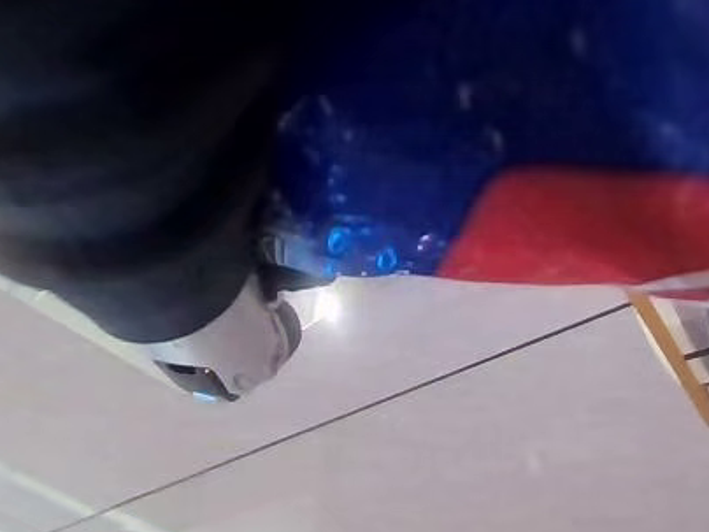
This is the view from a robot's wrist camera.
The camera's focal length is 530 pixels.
<question>pixel 125,230 vs pixel 236,352, which is further away</question>
<answer>pixel 236,352</answer>
<question>What is the depth value of pixel 171,251?</question>
<answer>8.3cm</answer>
<question>I need to know: is pixel 297,276 over 26cm from the camera? Yes or no?</question>
<answer>no</answer>
<question>What's the depth of pixel 315,144 in this frame?</question>
<answer>8.1cm</answer>
<question>Does pixel 455,199 fall at a range of less than 4cm from the camera? Yes or no?</question>
<answer>no</answer>
